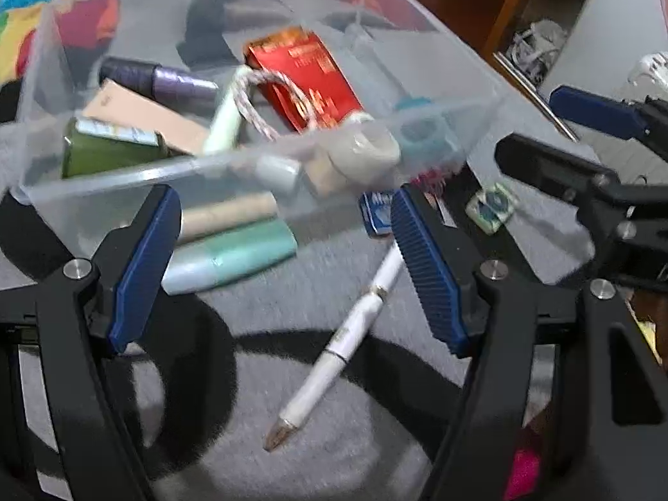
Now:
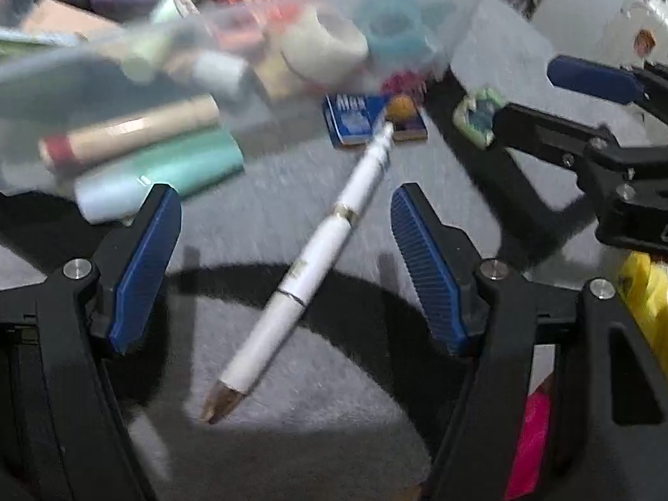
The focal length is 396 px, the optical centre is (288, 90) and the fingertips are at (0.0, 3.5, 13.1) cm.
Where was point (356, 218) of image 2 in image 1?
[386, 294]
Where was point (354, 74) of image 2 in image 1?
[387, 174]
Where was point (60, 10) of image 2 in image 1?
[124, 94]
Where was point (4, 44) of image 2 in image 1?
[88, 138]
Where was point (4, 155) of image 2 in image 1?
[80, 227]
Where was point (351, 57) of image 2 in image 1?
[386, 162]
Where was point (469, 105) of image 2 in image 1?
[480, 198]
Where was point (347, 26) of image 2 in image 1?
[384, 135]
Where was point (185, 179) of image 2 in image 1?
[249, 261]
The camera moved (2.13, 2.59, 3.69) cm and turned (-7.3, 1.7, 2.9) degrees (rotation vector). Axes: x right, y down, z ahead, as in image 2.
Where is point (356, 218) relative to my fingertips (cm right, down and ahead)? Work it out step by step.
In image 1: (386, 294)
Lens distortion: too large to triangulate
Depth ~ 14.9 cm
Right of the camera ~ 2.7 cm
Down from the camera ~ 5.1 cm
From the fingertips = (right, down, depth) - fingertips = (2.7, 5.1, 14.9) - (0.0, 3.5, 13.1) = (2.7, 1.6, 1.8) cm
Between the fingers? no
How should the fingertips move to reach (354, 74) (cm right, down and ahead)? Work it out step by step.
In image 1: (387, 174)
Lens distortion: too large to triangulate
Depth ~ 19.1 cm
Right of the camera = (x - centre x) * depth / focal length = (354 - 288) * 19.1 / 396 = 3.2 cm
Down from the camera = (y - centre y) * depth / focal length = (74 - 90) * 19.1 / 396 = -0.8 cm
From the fingertips = (right, down, depth) - fingertips = (3.2, -0.8, 19.1) - (0.0, 3.5, 13.1) = (3.2, -4.3, 6.0) cm
Between the fingers? no
